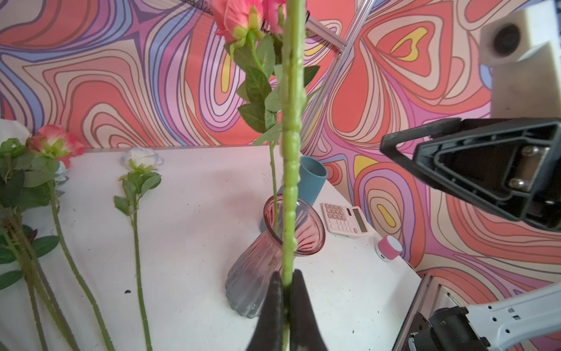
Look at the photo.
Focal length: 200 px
### which is nearer, the spot at pixel <227, 85> or the spot at pixel <396, 307>
Looks like the spot at pixel <396, 307>.

### Measured from the camera, is the spot at pixel <221, 65> farther than the spot at pixel <394, 30>?
no

### Checking: how far is the spot at pixel <293, 317> from my camera right now?
Around 2.7 inches.

### Would you say the spot at pixel <419, 66> or the spot at pixel <144, 241> is farther from the camera?
That's the spot at pixel <419, 66>.

### Determine the distance from the spot at pixel <227, 85> to the spot at pixel <419, 66>.
It's about 24.9 inches.

### If you measured straight from the spot at pixel <396, 307> to the spot at pixel <221, 65> with a ruler, what would you get?
About 31.8 inches apart.

